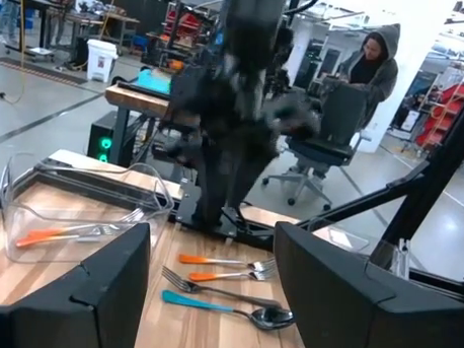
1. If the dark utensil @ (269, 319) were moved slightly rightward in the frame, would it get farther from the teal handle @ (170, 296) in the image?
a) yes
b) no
a)
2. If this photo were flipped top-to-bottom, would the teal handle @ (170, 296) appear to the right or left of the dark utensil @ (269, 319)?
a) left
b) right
a)
